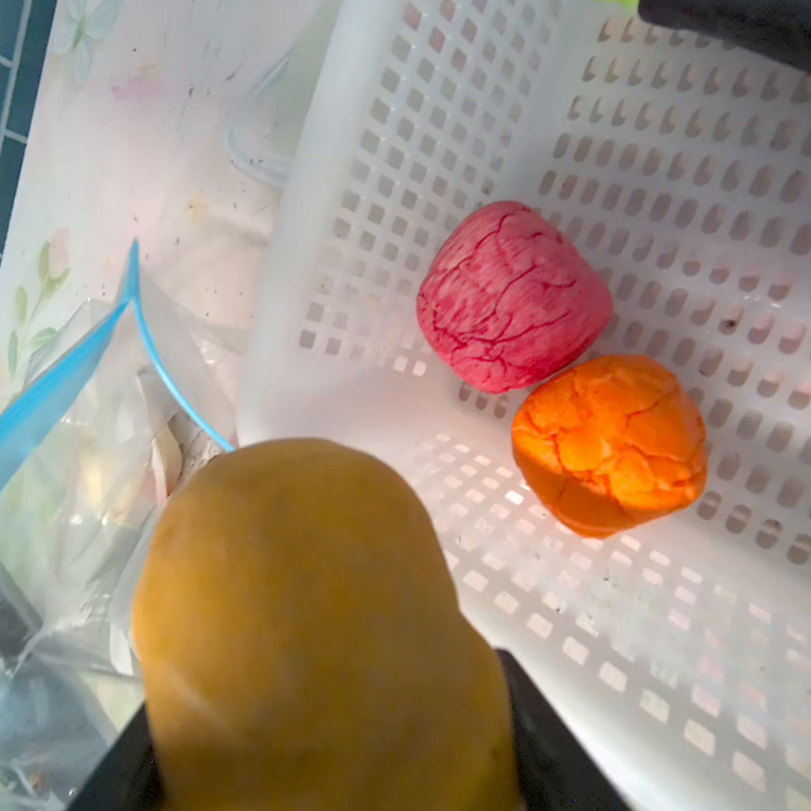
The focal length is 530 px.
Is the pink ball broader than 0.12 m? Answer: No
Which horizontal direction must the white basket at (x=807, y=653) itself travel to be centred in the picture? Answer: left
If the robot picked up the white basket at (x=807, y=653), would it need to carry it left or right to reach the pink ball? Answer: left
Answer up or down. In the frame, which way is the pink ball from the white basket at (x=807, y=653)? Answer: up
